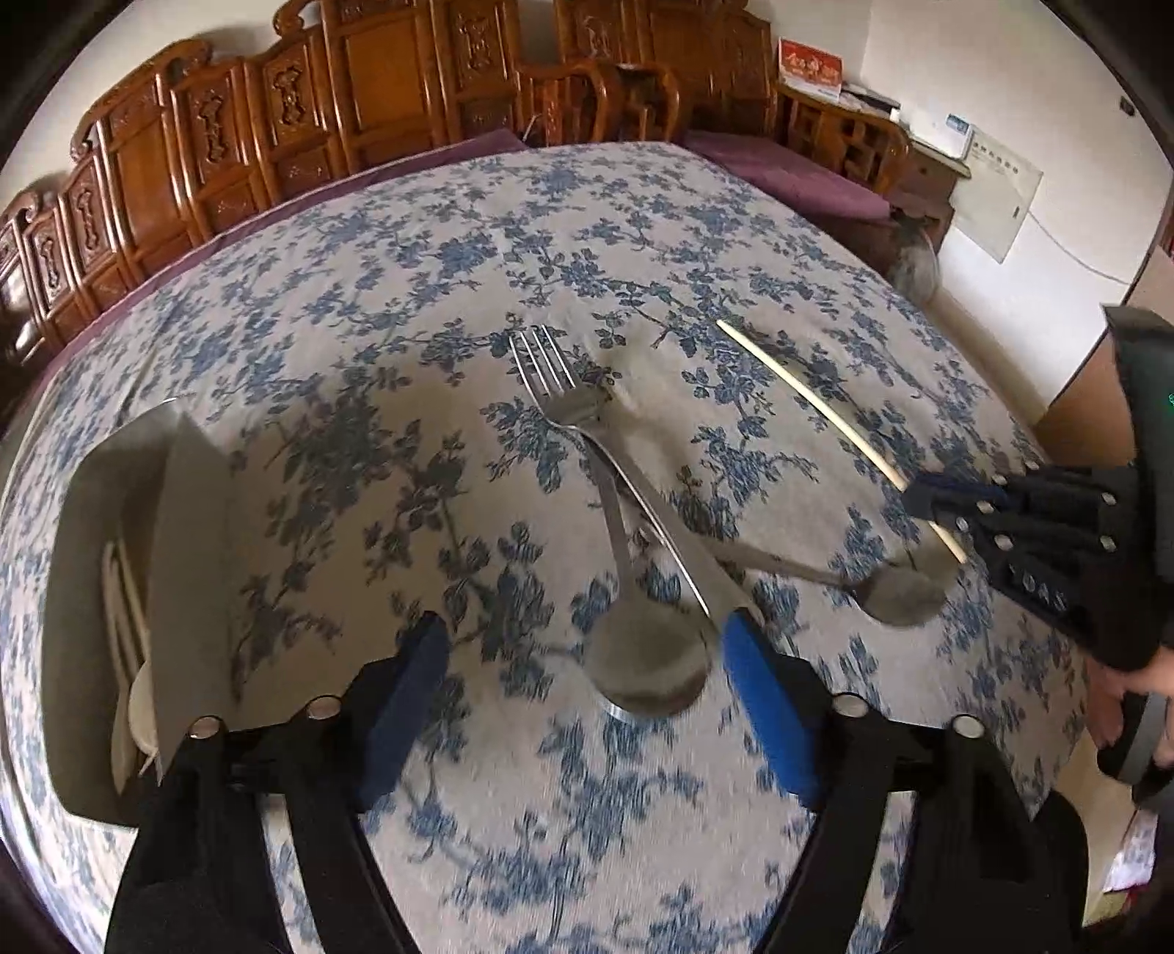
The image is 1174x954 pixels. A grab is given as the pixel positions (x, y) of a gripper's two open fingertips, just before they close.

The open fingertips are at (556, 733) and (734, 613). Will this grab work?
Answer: Yes

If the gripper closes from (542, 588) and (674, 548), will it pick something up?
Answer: No

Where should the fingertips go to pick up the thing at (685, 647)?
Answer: [[551, 714], [734, 624]]

